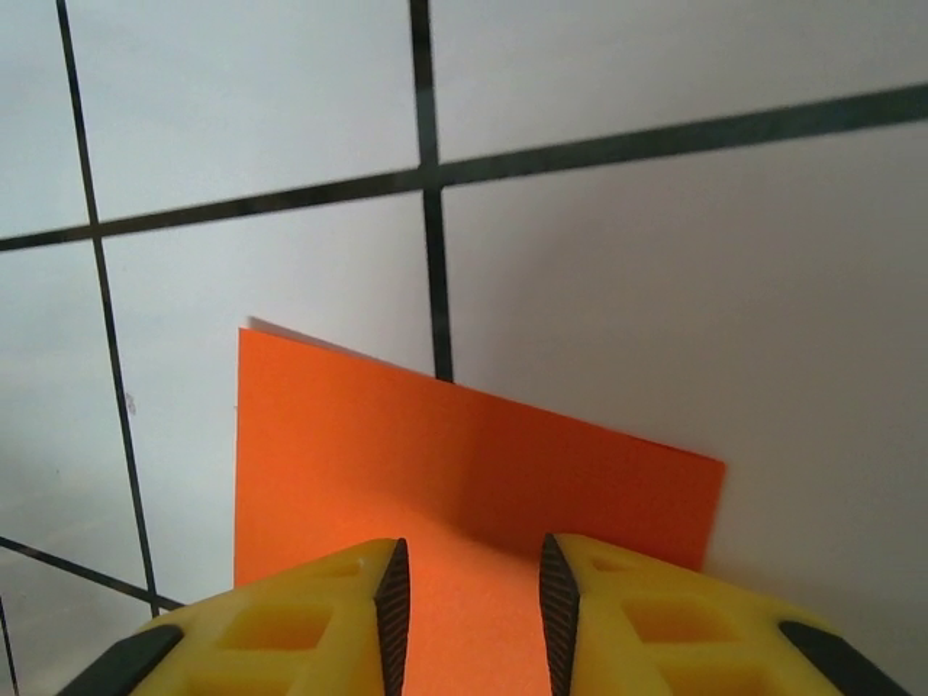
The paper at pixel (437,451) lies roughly 0.020 meters from the fingertips.
